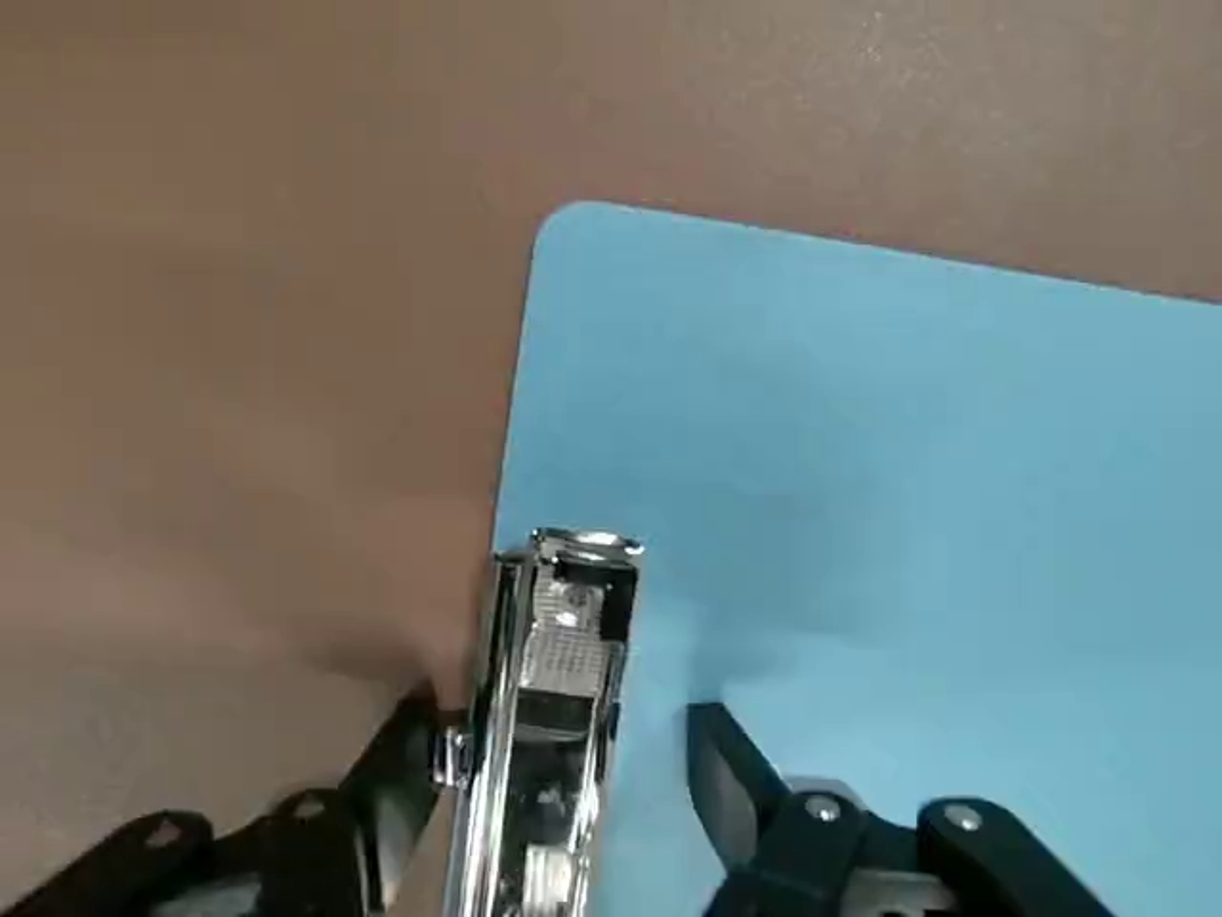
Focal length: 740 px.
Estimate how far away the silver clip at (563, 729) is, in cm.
14.4
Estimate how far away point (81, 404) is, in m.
0.142
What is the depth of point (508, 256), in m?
0.140
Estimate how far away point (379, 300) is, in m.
0.141
